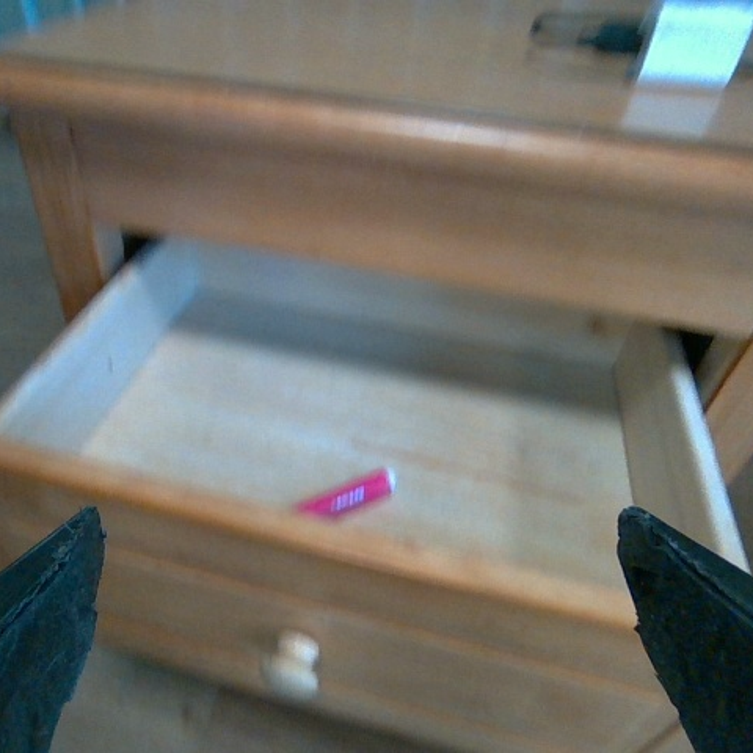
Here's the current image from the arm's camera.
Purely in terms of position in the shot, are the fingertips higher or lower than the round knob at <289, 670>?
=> higher
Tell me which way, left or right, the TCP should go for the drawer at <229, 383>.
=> left
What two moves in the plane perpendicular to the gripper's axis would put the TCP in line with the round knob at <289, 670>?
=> left 1.2 cm / down 15.8 cm
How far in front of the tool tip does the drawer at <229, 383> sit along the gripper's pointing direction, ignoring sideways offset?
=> 30.4 cm
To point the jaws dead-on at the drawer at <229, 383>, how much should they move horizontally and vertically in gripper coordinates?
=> left 5.8 cm / down 15.0 cm
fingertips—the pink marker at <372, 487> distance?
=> 27.0 cm
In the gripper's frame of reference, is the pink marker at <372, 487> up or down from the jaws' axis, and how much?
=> down 16.5 cm
